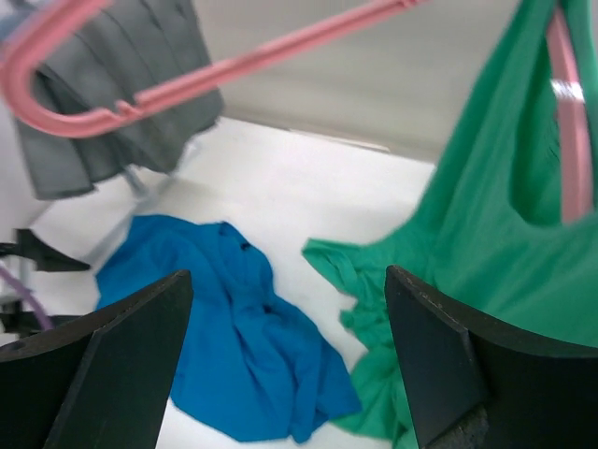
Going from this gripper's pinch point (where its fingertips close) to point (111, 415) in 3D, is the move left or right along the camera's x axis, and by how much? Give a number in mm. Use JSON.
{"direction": "left", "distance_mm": 40}

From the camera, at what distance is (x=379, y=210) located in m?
0.707

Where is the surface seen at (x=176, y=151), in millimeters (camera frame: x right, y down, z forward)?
(-160, -98, 473)

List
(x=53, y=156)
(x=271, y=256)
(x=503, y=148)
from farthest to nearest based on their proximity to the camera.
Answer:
(x=271, y=256), (x=53, y=156), (x=503, y=148)

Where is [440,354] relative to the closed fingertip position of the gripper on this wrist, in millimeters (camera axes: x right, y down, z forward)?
(40, 12, -59)

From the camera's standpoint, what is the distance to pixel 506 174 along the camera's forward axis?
1.059 feet

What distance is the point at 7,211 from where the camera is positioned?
743mm

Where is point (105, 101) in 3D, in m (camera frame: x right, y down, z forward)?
(-0.210, -0.135, 0.394)

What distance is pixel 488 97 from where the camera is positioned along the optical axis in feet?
1.373

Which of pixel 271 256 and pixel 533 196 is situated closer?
pixel 533 196

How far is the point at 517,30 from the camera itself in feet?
1.182

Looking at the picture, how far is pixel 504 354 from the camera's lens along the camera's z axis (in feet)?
0.202

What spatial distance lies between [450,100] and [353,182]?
0.768ft

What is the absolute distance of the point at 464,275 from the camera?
400 millimetres

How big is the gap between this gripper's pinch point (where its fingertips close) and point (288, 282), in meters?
0.494

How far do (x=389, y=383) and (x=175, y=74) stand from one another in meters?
0.491

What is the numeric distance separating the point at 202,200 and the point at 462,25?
559mm

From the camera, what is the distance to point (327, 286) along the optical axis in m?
0.625

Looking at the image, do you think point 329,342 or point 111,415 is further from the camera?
point 329,342

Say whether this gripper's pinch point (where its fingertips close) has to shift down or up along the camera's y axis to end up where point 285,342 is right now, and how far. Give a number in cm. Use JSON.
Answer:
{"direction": "down", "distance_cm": 14.4}

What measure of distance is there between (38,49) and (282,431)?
48.0 cm

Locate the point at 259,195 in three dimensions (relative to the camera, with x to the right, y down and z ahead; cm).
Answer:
(-8.5, -6.4, 75.7)

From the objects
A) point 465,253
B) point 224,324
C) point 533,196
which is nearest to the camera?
point 533,196

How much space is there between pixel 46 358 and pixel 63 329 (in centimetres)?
2.3

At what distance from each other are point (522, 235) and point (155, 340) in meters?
0.242

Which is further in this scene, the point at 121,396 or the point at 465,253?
the point at 465,253

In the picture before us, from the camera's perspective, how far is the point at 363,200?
724 millimetres
